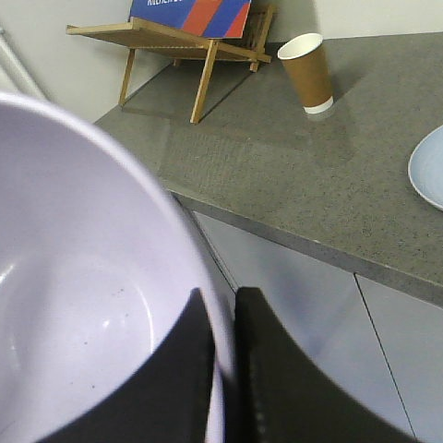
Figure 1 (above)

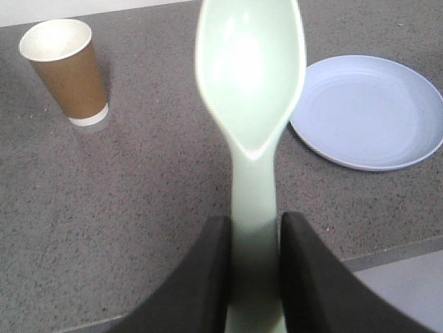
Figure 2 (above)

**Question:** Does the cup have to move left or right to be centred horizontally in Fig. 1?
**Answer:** left

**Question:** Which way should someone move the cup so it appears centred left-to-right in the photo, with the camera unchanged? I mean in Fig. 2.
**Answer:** right

